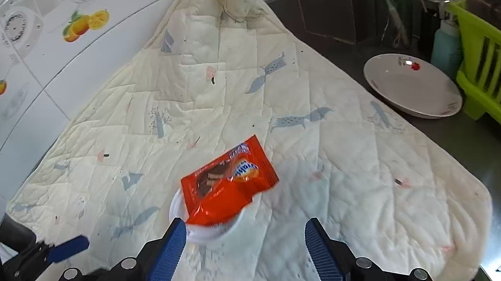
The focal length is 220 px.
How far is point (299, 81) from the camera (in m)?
0.307
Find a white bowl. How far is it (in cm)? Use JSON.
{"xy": [415, 87], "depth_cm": 26.3}
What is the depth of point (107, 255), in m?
0.256
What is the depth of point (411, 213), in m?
0.168
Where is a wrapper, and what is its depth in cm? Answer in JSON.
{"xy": [227, 184], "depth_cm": 20.6}
